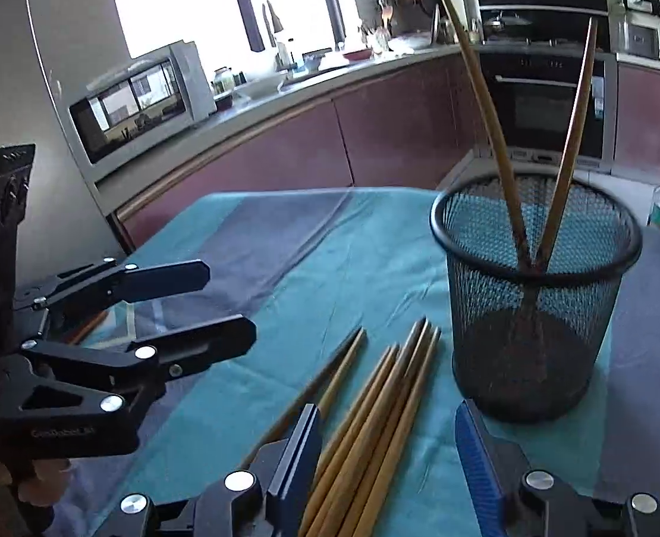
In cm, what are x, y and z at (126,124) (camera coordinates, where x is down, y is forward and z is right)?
(-36.5, 74.8, -50.6)

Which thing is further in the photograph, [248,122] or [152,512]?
[248,122]

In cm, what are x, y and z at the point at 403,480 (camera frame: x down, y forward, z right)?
(9.9, 14.9, 3.2)

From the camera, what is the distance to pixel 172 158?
0.687 metres

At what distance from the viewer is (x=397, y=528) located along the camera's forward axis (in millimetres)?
131

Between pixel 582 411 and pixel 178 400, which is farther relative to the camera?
pixel 178 400

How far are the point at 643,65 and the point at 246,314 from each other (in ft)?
7.378

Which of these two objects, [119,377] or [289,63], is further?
[289,63]

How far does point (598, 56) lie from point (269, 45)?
1688mm

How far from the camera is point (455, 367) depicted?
0.572 feet

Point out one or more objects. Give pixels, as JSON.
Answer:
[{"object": "black mesh cup", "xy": [533, 304]}]

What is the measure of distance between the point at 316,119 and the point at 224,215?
2.164 feet

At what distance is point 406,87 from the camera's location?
1.407 metres

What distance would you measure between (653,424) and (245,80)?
165.8 centimetres

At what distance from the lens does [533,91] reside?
1740 millimetres

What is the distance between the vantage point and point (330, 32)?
6.570ft

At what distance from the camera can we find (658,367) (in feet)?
0.461

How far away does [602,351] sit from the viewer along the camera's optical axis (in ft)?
0.541
